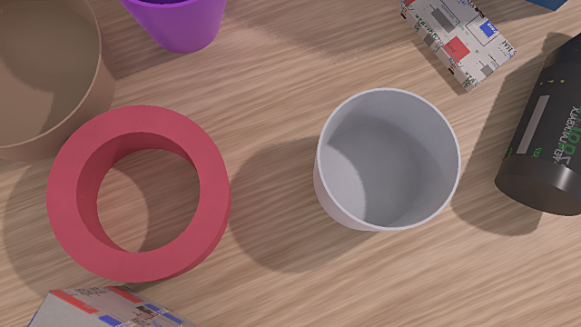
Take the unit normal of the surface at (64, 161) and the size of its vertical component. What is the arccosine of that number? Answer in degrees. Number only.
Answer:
0
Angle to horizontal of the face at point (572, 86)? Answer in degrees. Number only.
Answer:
33
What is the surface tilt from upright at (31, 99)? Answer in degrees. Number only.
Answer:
90
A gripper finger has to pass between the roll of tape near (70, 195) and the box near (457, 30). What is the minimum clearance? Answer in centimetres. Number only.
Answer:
18.1
